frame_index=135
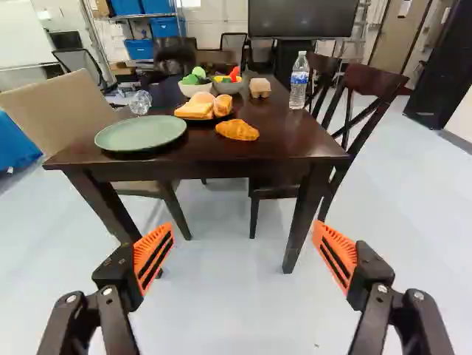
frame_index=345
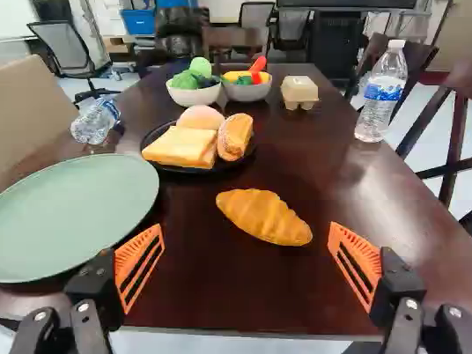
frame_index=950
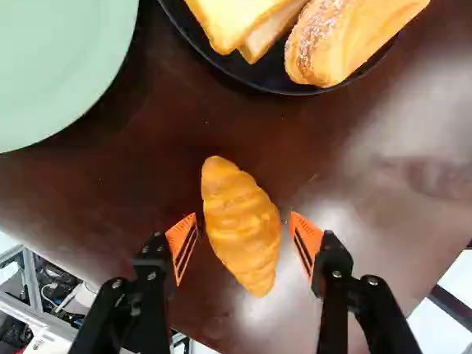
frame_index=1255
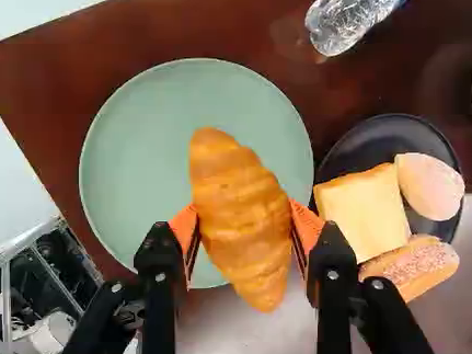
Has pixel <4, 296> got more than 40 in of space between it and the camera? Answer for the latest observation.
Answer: no
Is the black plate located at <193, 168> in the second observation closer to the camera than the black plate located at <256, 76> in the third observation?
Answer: no
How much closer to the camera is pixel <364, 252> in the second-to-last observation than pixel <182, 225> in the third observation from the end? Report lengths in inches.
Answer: 2.9 in
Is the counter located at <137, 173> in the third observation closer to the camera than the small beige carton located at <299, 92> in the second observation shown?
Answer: yes
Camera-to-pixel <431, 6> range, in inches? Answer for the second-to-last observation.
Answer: about 7.9 in
